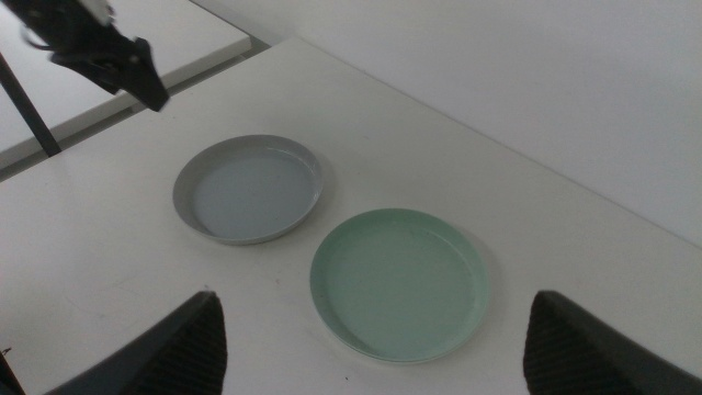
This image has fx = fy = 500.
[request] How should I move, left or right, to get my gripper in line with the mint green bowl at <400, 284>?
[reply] right
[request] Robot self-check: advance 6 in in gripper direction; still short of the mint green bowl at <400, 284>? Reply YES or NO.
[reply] YES
